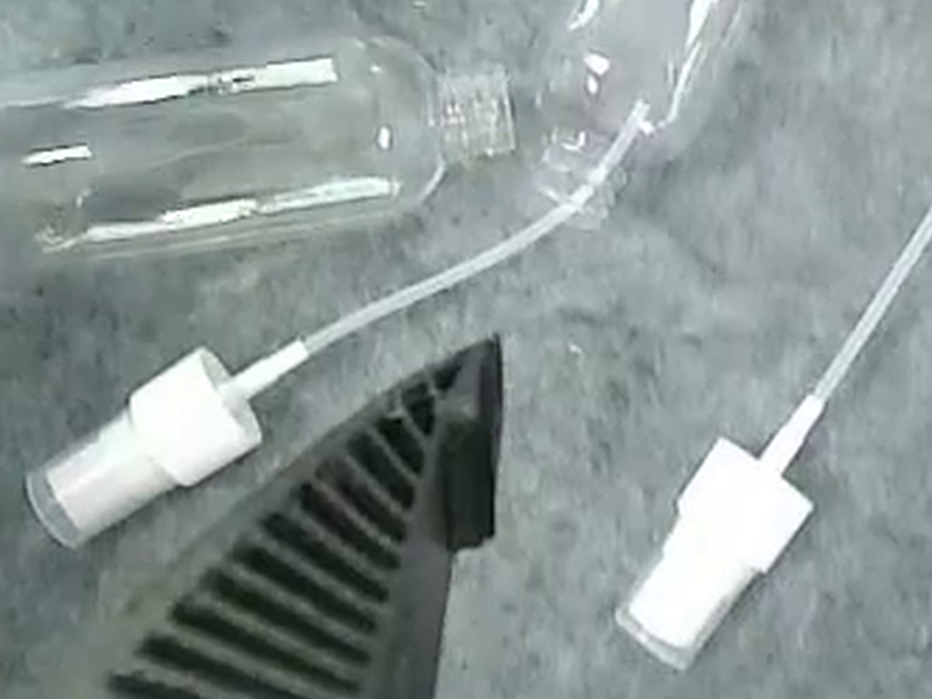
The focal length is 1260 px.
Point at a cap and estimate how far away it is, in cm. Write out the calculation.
Location: (742, 515)
Endpoints: (647, 646), (772, 466)
Span in the image = sqrt((772 - 647)^2 + (646 - 466)^2) = 219 px
Actual span ≈ 4.3 cm
Depth = focal length * actual span / span in the image = 1260 * 4.3 / 219 = 24.7 cm
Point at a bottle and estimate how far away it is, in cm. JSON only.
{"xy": [223, 147], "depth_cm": 28.8}
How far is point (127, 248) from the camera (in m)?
0.281
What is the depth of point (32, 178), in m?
0.286
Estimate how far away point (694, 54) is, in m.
0.293
